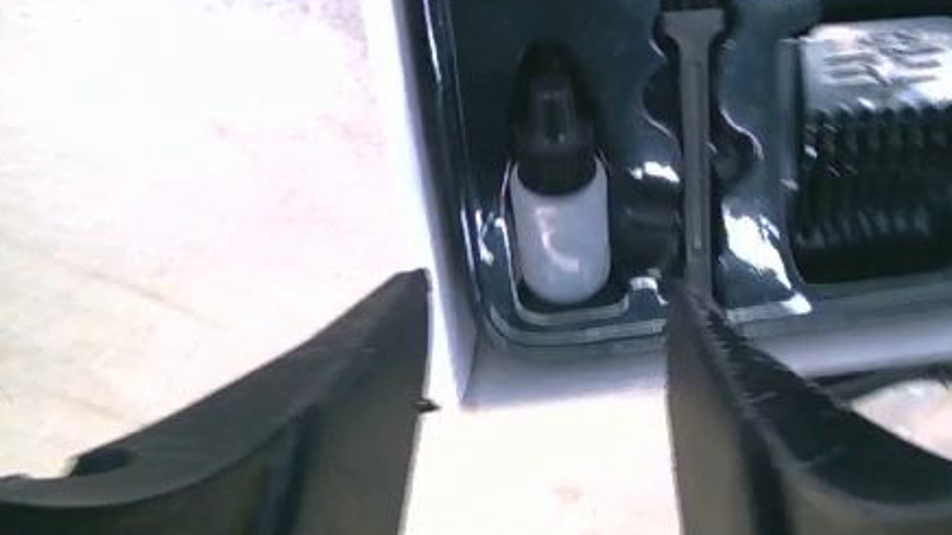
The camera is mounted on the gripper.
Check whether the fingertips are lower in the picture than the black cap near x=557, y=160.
yes
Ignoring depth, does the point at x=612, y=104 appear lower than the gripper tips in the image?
no
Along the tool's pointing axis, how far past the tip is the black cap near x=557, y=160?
roughly 36 mm
